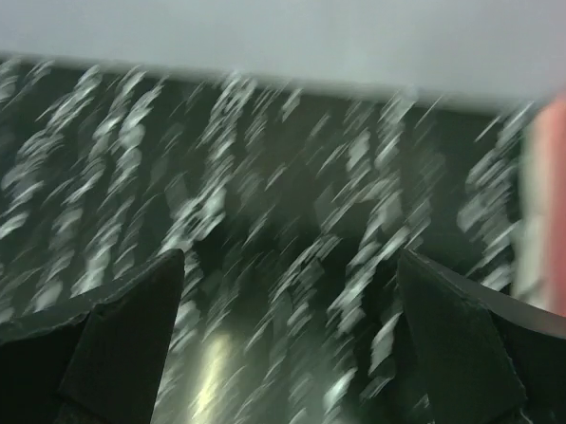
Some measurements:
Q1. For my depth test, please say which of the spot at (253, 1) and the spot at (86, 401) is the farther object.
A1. the spot at (253, 1)

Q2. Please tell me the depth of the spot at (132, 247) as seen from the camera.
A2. about 0.460 m

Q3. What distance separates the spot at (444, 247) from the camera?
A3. about 0.380 m

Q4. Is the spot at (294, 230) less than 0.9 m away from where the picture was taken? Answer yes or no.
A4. yes

